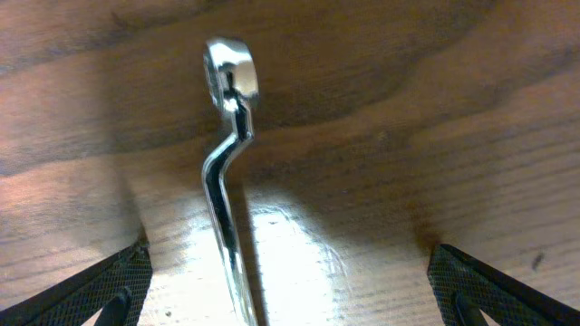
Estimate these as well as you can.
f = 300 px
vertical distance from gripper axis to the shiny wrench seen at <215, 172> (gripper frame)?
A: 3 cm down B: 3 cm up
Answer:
B
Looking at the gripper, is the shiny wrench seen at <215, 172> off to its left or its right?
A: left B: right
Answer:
A
